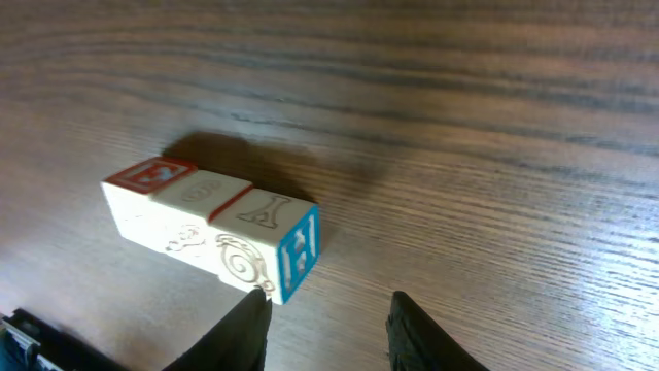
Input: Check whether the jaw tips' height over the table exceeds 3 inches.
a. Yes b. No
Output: b
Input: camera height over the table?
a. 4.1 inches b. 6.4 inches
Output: a
